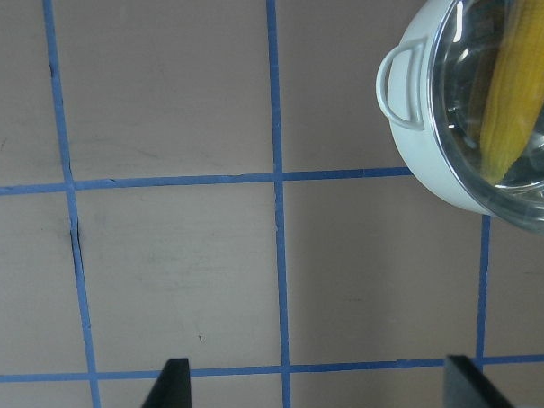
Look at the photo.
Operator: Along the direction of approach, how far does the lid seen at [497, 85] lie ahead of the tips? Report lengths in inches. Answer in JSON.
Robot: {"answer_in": 9.5}
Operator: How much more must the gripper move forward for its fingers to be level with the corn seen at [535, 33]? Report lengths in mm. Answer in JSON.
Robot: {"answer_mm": 222}
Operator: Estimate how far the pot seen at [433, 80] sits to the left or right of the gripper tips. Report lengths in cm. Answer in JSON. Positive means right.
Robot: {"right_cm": 10.9}
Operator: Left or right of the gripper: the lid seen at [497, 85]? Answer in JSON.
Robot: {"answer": "right"}
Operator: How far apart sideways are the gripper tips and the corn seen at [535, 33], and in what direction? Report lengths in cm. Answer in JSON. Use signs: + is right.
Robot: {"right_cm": 21.0}
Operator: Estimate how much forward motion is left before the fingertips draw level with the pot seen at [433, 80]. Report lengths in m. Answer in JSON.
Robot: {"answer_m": 0.186}
